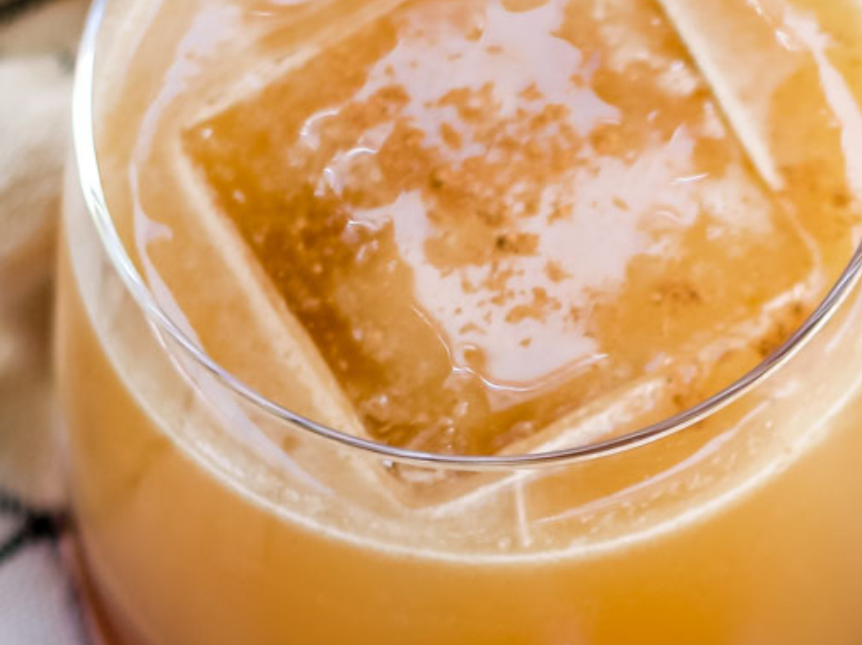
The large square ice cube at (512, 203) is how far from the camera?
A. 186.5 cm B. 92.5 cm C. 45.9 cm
C.
